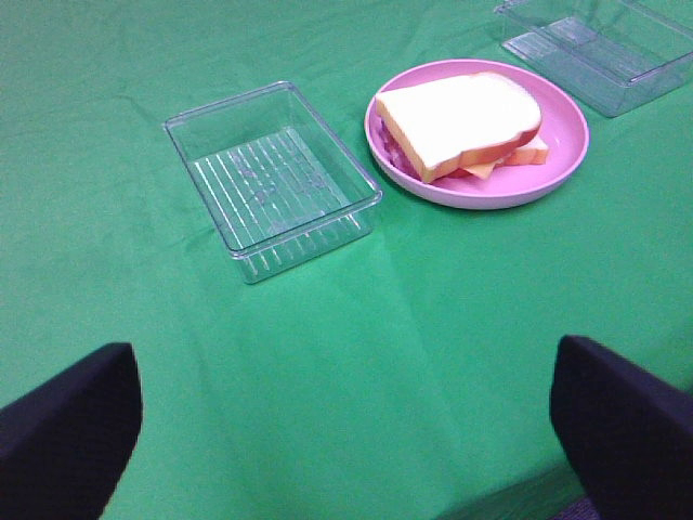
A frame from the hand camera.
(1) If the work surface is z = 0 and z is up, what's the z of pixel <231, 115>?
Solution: It's 0.034 metres up.
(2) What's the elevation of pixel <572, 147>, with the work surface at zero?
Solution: It's 0.018 metres up.
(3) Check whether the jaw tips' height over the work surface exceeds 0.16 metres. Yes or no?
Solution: yes
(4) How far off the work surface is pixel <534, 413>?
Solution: Its height is 0.000 metres.
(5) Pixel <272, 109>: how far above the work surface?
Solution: It's 0.026 metres up.
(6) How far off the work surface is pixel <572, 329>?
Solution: Its height is 0.000 metres.
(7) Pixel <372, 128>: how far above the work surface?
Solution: Its height is 0.023 metres.
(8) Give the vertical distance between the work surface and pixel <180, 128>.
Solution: It's 0.038 metres up.
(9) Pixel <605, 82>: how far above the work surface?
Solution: It's 0.025 metres up.
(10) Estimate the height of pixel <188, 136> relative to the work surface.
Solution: It's 0.027 metres up.
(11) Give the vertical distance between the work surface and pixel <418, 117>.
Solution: Its height is 0.043 metres.
